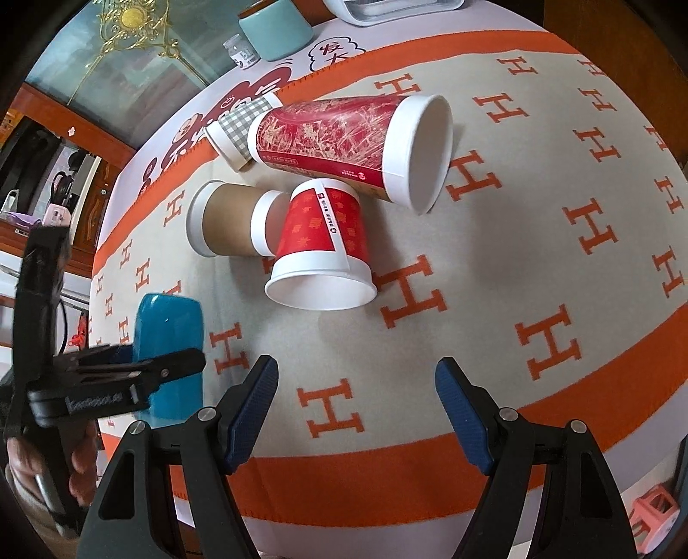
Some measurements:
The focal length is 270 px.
camera to the spot at pixel (x=276, y=270) distance pls
(in mm) Tell me briefly.

Depth: 155 mm.

Guess how far the spot at pixel (x=179, y=231) is from the lens. (in mm) Answer in a sentence.

The camera is 301 mm from the spot at pixel (x=179, y=231).

what is distance between the spot at pixel (x=202, y=252) and the spot at pixel (x=276, y=270)
(in mm) Tell me briefly.

Approximately 114 mm.

